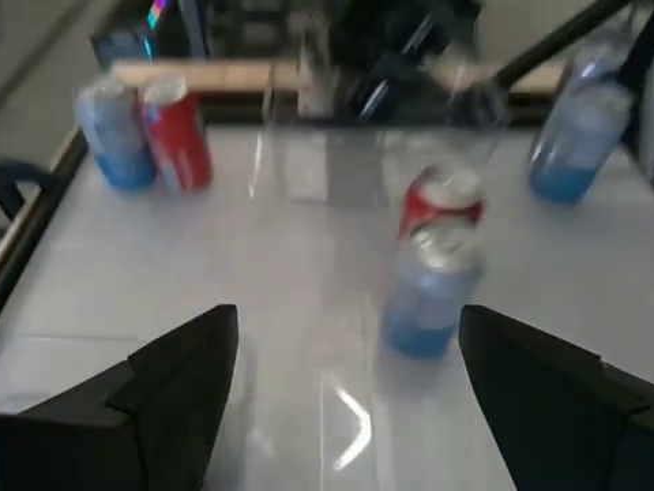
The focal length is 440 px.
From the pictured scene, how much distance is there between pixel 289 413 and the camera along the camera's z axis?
367 millimetres

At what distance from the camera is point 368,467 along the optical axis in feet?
1.122

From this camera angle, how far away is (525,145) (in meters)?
0.623

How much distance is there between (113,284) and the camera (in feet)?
1.478

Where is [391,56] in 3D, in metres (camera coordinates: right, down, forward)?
(0.059, -0.172, 0.404)

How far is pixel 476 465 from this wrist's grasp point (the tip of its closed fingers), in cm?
30.1

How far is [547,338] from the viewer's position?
0.085 meters

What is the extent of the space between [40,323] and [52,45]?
120.82 inches

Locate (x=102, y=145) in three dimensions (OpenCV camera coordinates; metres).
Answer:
(-0.254, -0.113, 0.490)

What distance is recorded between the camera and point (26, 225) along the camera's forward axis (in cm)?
49.1

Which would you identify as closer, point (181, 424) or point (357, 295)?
point (181, 424)

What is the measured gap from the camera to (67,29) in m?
2.902

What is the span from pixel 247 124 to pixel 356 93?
0.245m

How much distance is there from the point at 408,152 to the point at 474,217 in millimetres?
264

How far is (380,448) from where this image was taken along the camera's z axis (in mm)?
351

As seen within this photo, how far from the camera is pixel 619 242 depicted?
506 mm

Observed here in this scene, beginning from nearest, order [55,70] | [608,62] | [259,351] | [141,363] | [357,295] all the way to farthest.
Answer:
[141,363] < [259,351] < [357,295] < [608,62] < [55,70]

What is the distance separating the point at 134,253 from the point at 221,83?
0.344 meters

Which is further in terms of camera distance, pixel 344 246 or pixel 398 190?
pixel 398 190

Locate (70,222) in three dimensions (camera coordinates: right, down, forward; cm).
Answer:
(-30.2, -2.6, 50.7)

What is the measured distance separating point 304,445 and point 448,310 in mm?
157

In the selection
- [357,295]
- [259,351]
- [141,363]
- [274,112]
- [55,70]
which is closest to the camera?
[141,363]

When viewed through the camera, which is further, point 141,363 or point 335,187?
point 335,187

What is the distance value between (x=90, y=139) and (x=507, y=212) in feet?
1.616

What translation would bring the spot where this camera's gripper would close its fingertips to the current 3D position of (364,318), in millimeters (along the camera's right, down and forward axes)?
(29, 51, 321)

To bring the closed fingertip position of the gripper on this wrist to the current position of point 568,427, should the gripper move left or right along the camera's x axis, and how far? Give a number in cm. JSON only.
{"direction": "right", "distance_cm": 3.1}

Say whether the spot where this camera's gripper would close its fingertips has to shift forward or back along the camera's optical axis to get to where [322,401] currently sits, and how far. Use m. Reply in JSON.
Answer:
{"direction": "forward", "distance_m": 0.266}
